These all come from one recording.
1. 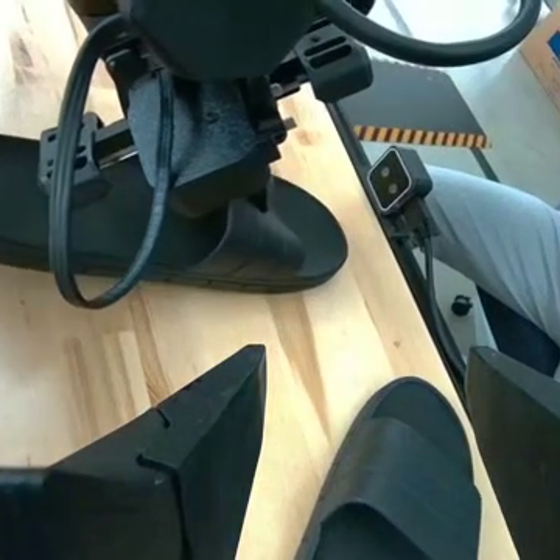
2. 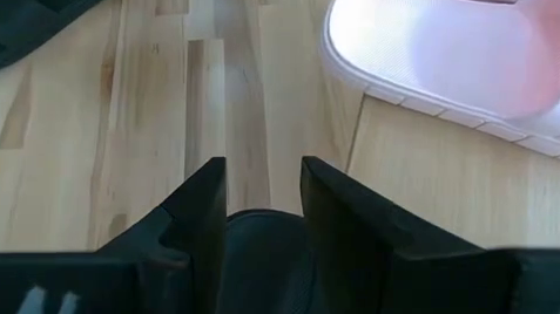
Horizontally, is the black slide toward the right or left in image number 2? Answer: Left
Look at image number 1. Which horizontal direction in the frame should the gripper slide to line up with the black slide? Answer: Right
